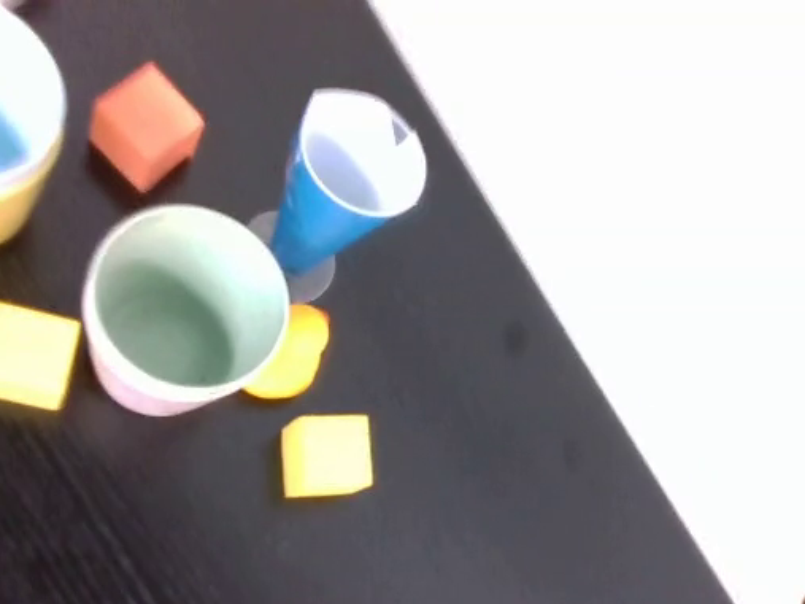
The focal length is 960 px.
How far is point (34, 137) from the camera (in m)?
0.442
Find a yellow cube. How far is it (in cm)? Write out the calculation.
Pixel: (29, 345)
Edge pixels: (15, 400), (36, 311)
Span in the image = sqrt((36 - 15)**2 + (400 - 311)**2) = 91 px
Real span ~ 4.3 cm
Distance from the camera = focal length * real span / span in the image = 960 * 4.3 / 91 = 45.4 cm
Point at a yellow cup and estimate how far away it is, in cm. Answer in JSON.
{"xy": [21, 78], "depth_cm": 43.2}
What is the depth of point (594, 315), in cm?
65.1
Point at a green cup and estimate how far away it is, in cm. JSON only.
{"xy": [183, 290], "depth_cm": 47.3}
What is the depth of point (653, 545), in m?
0.615
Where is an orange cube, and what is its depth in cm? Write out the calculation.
Pixel: (145, 126)
Edge pixels: (109, 159), (181, 94)
Span in the image = sqrt((181 - 109)**2 + (159 - 94)**2) = 97 px
Real span ~ 5.0 cm
Distance from the camera = focal length * real span / span in the image = 960 * 5.0 / 97 = 49.5 cm
